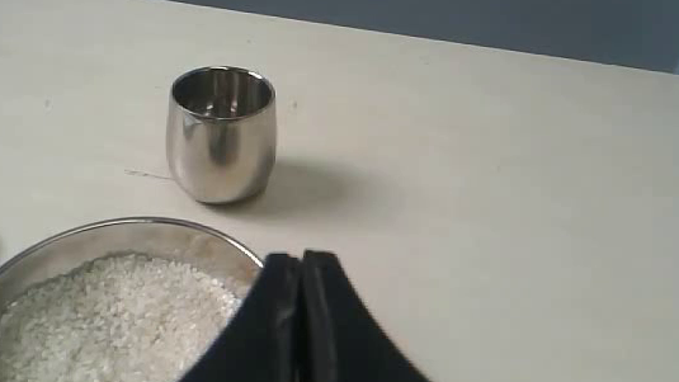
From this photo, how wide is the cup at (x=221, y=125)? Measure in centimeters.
6.9 centimeters.
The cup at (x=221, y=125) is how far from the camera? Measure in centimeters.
37.5 centimeters.
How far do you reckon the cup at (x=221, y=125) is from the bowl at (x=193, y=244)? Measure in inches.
3.4 inches.
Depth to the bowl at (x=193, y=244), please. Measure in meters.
0.314 meters.
